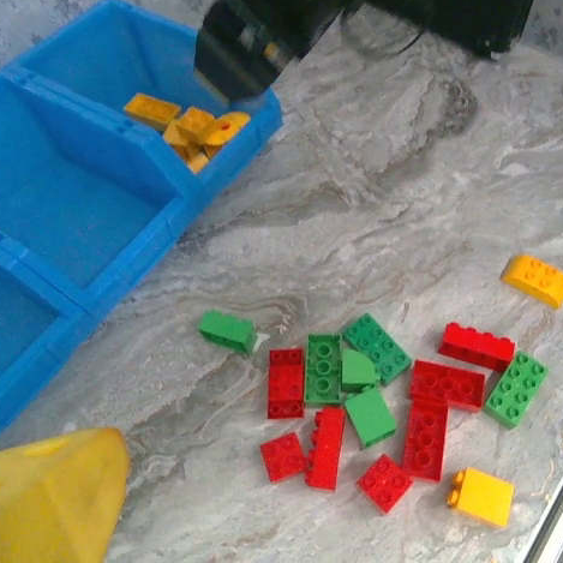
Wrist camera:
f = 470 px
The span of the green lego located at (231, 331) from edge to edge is 0.03 meters.
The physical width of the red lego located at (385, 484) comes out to 0.03 meters.
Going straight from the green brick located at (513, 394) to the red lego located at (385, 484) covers 0.14 meters.
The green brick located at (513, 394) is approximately 0.03 meters in width.
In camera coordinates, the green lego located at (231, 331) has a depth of 0.43 meters.
